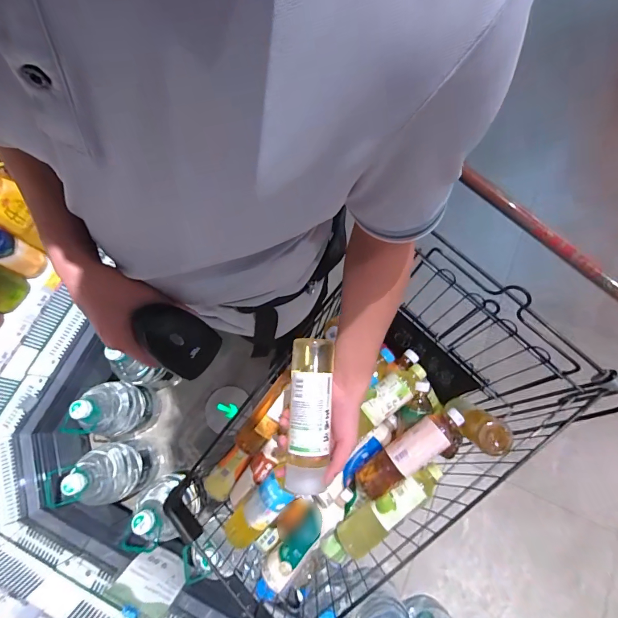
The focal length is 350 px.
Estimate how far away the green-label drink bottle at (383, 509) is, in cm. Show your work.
Edges: (341, 548), (437, 466)
Actual span ≈ 23.5 cm
Apparent span = sqrt((437 - 341)^2 + (548 - 466)^2) = 126 px
Distance from the camera = focal length * actual span / apparent span = 350 * 23.5 / 126 = 65.3 cm
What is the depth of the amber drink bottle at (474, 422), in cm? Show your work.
Edges: (449, 400), (509, 450)
Actual span ≈ 15.1 cm
Apparent span = sqrt((509 - 449)^2 + (450 - 400)^2) = 78 px
Distance from the camera = focal length * actual span / apparent span = 350 * 15.1 / 78 = 67.8 cm
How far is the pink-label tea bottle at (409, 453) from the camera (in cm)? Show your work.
Edges: (360, 490), (463, 414)
Actual span ≈ 23.7 cm
Apparent span = sqrt((463 - 360)^2 + (490 - 414)^2) = 128 px
Distance from the camera = focal length * actual span / apparent span = 350 * 23.7 / 128 = 64.8 cm
